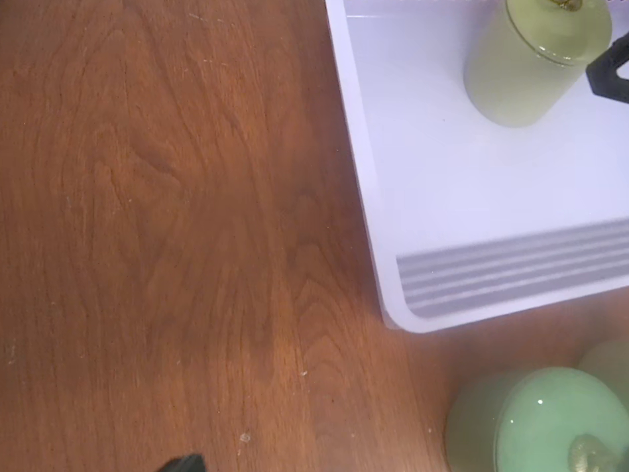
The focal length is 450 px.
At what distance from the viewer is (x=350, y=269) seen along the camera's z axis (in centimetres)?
30.5

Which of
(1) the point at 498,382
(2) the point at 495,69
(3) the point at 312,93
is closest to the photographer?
(1) the point at 498,382

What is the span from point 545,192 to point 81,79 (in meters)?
0.34

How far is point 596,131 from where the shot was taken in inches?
13.23

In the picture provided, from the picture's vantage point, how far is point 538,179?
324 millimetres

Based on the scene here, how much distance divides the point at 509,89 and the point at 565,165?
0.265 feet

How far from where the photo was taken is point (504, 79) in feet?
0.99

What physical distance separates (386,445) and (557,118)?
0.27 meters

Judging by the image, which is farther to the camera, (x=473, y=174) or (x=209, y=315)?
(x=473, y=174)

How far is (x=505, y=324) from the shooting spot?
0.30 meters

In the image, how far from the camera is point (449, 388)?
0.29 m

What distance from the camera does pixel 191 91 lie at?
0.34 metres

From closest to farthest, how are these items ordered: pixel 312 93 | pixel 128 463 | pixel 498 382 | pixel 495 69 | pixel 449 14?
1. pixel 498 382
2. pixel 128 463
3. pixel 495 69
4. pixel 312 93
5. pixel 449 14

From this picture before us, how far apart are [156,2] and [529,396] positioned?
352 millimetres

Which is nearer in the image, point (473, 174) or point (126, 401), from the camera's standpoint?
point (126, 401)

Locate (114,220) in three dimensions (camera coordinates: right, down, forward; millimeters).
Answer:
(-117, -10, 310)

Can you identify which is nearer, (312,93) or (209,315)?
(209,315)

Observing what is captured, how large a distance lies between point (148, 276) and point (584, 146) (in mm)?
335

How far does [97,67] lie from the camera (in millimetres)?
338

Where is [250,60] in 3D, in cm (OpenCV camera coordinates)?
(-4.4, -12.2, 34.4)

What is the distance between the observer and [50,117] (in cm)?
32.7

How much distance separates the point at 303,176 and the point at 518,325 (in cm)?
18.2

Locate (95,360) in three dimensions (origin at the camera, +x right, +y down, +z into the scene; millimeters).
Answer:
(-117, 64, 289)
